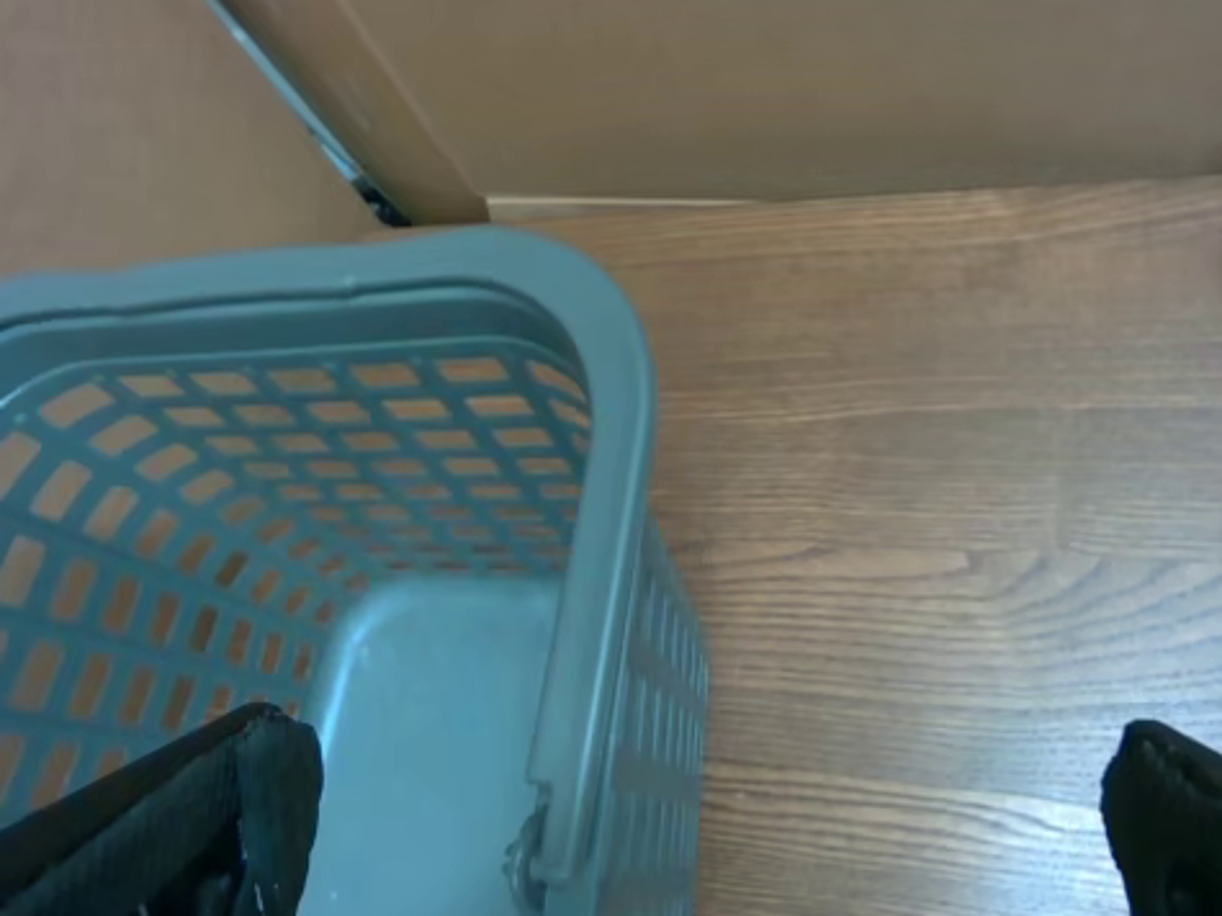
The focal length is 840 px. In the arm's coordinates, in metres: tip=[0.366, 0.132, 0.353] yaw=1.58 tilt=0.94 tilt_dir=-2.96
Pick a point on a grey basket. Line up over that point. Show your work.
Grey basket: at (469, 485)
Spot straight below the gripper: (862, 853)
Gap right in the picture ≈ -0.154 m
Gap up in the picture ≈ 0.145 m
Picture right, in the arm's axes = (cos(yaw), sin(yaw)) = (cos(1.58), sin(1.58)) = (-0.009, 1.000)
Picture up, in the arm's axes = (-sin(yaw), cos(yaw)) = (-1.000, -0.009)
Move = gap right × picture right + gap up × picture up = -0.154 × (-0.009, 1.000) + 0.145 × (-1.000, -0.009) = (-0.144, -0.155) m
Goal = tip + move = (0.366, 0.132) + (-0.144, -0.155) = (0.222, -0.023) m
Length of the move = √((-0.144)² + (-0.155)²) = 0.212 m
Lined up before the move (within 0.02 m)? 0.212 ≥ 0.02, so no
